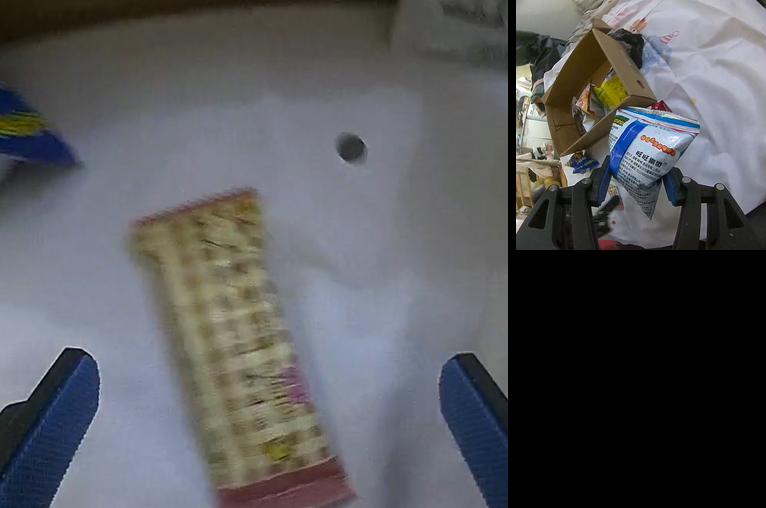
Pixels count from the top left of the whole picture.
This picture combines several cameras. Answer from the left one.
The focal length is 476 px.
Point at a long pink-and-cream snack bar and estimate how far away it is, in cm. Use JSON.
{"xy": [237, 351], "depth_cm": 13.3}
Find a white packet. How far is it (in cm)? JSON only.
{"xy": [487, 19], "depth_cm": 15.2}
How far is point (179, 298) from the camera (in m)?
0.14
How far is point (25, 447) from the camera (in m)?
0.07
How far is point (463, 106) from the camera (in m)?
0.17
